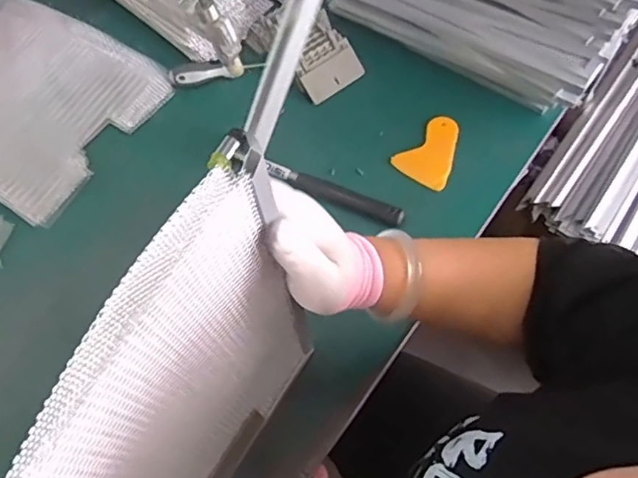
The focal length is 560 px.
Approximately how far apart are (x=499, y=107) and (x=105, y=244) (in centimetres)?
53.2

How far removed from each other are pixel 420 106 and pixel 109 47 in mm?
429

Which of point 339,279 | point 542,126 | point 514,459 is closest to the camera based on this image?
point 514,459

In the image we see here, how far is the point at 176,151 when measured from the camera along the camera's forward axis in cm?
74.6

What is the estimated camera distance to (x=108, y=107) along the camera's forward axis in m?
0.724

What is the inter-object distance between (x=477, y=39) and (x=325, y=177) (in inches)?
9.59

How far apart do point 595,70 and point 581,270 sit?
0.296 meters

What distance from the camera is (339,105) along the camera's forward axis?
2.402 feet

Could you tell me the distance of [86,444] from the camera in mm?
265

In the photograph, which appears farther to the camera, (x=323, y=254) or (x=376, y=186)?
(x=376, y=186)

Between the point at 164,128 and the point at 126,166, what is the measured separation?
7.1 centimetres

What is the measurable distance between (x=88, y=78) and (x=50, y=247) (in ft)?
0.790

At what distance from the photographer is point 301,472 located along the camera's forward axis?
52.4 centimetres

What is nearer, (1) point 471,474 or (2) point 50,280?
(1) point 471,474

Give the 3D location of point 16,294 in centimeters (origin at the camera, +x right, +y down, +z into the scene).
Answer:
(-35.0, 6.4, 64.1)

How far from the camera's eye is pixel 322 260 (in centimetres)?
35.6

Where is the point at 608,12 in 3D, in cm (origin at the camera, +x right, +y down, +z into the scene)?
(28.4, -22.2, 55.3)

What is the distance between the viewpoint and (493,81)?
703 millimetres

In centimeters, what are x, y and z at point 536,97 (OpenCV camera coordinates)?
(26.0, -16.9, 67.2)

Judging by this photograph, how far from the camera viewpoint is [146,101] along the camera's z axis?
0.725 meters

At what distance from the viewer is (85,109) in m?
0.730

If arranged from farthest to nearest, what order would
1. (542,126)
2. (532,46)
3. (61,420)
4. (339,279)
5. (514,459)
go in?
(542,126), (532,46), (339,279), (514,459), (61,420)

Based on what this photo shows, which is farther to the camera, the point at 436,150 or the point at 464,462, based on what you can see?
the point at 436,150
